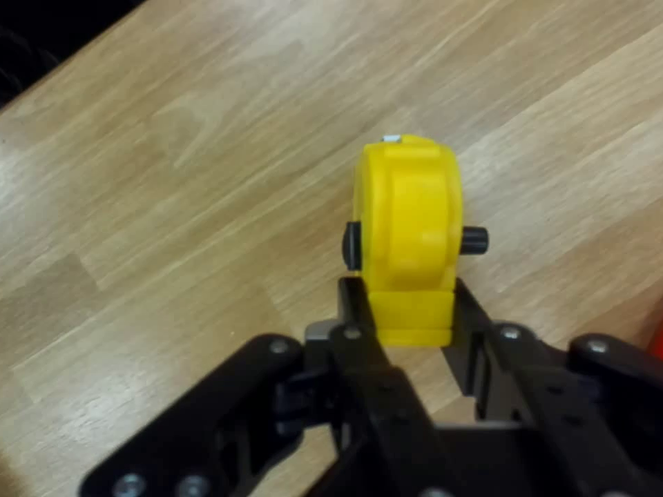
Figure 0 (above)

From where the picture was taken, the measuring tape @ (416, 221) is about 0.14 m away.
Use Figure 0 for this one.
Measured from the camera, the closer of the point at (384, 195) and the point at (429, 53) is the point at (384, 195).
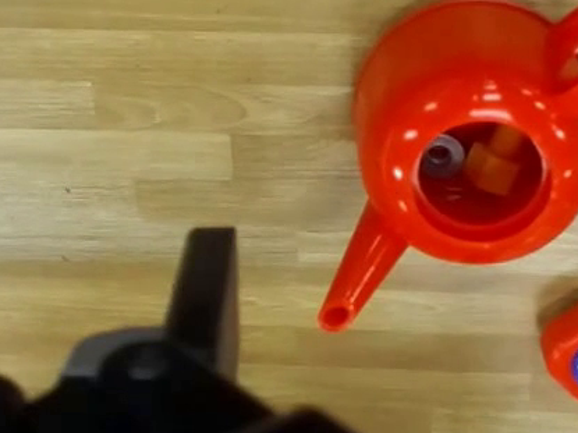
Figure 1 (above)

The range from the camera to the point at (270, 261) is 0.55 m.
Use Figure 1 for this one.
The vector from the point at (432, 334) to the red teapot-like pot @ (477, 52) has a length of 0.20 m.
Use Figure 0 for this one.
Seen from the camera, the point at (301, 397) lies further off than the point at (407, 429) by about 0.03 m.
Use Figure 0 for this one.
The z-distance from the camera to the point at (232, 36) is 0.20 m.
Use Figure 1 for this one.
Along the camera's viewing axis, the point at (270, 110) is 0.51 m out.
